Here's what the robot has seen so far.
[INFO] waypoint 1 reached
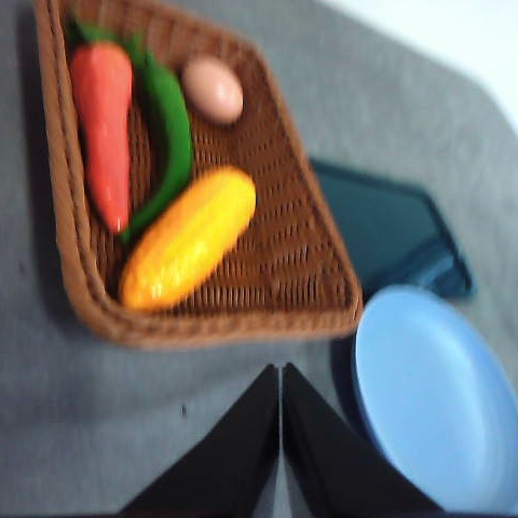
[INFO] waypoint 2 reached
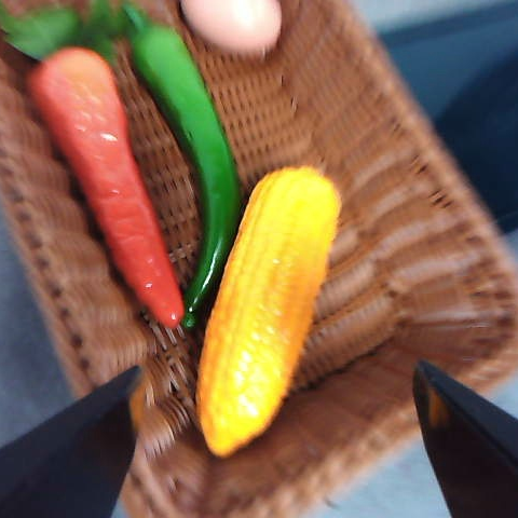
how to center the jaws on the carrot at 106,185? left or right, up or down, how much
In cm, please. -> The offset is 8.4 centimetres left and 2.2 centimetres up.
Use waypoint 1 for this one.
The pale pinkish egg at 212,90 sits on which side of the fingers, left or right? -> Hmm, left.
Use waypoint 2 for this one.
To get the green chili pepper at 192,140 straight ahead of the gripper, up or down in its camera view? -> Up, toward the green chili pepper at 192,140.
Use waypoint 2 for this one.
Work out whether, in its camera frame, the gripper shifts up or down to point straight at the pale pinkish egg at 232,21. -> Shift up.
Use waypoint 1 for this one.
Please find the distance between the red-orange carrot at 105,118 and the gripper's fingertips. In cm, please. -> It measures 25.8 centimetres.
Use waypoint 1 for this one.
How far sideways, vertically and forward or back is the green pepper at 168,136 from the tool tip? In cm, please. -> 8.2 centimetres left, 3.0 centimetres up and 25.9 centimetres forward in the hand's frame.
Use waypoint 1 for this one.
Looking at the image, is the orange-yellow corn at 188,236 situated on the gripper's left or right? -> Left, that's it.
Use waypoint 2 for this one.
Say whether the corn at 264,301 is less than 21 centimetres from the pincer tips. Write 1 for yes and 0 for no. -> 1
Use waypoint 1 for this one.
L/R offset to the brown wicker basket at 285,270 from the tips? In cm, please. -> Something like 0.2 centimetres right.
